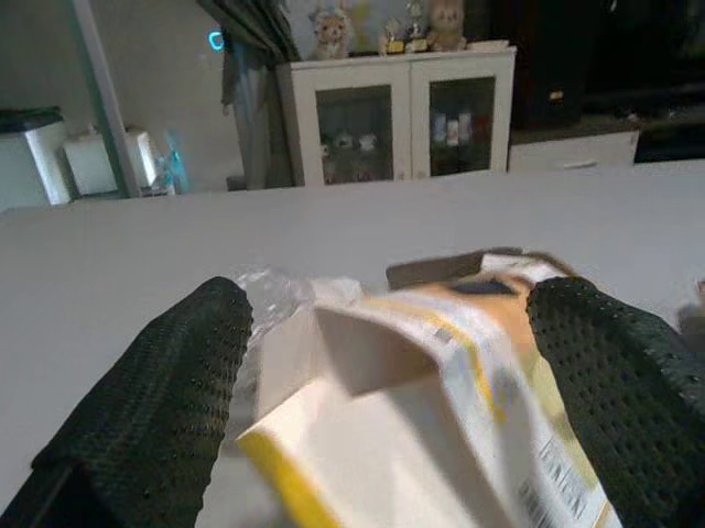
- How far into the scene is the spot at pixel column 371, row 337, counting from the camera (centimeters)?
- 13.3 centimeters
- Tell me the distance from the camera to the spot at pixel column 267, row 378. (in centimeters)
- 12.8 centimeters
- The spot at pixel column 680, row 484 — depth (centimeters)?
- 5.9 centimeters
- What's the camera's distance to the spot at pixel column 540, row 289 (centimeters)?
- 10.0 centimeters
